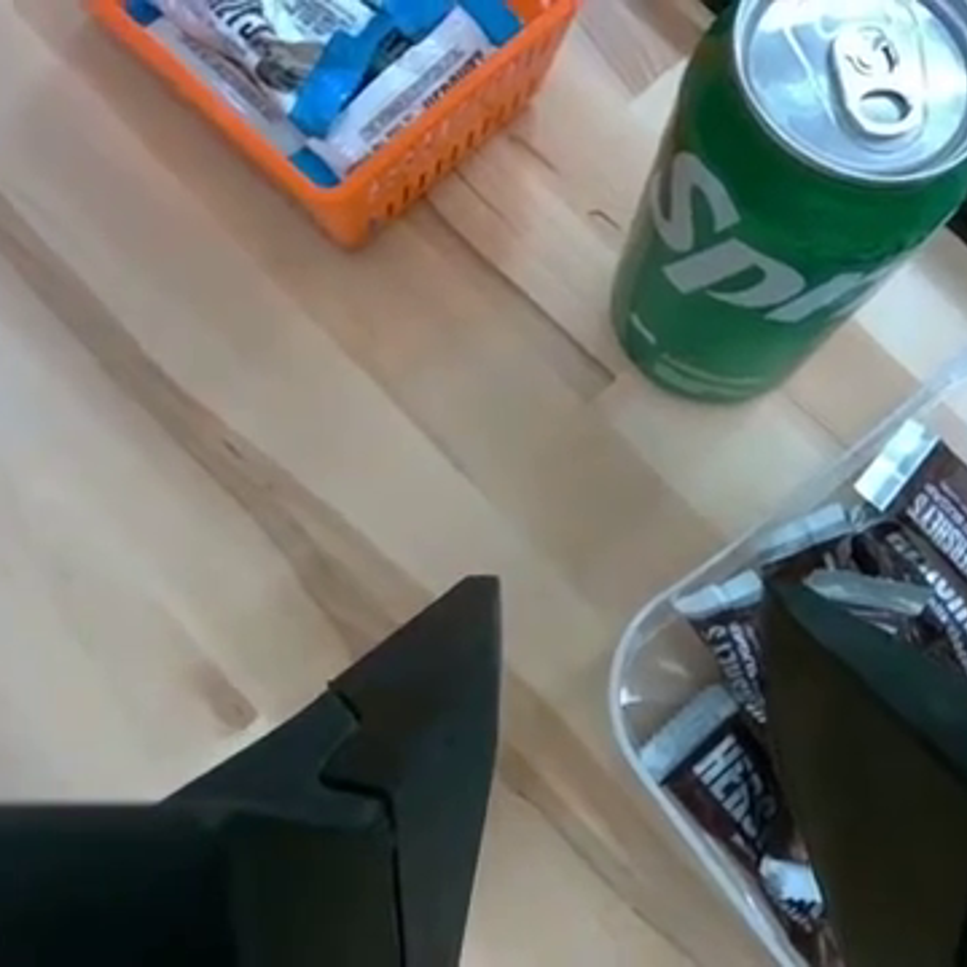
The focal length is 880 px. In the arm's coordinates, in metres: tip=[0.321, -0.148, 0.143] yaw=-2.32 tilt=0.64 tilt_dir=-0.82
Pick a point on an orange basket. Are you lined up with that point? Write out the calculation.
Orange basket: at (353, 205)
Going straight down, the gripper lands at: (579, 688)
Error right in the picture ~ -0.064 m
Error up in the picture ~ 0.122 m
Picture right, in the arm's axes = (cos(yaw), sin(yaw)) = (cos(-2.32), sin(-2.32)) = (-0.681, -0.732)
Picture up, in the arm's axes = (-sin(yaw), cos(yaw)) = (0.732, -0.681)
Move = error right * picture right + error up * picture up = -0.064 * (-0.681, -0.732) + 0.122 * (0.732, -0.681) = (0.133, -0.036) m
Goal = tip + move = (0.321, -0.148) + (0.133, -0.036) = (0.454, -0.184) m
Distance to move = sqrt(0.133**2 + (-0.036)**2) = 0.138 m
Lined up (within 0.02 m)? 0.138 >= 0.02, so no
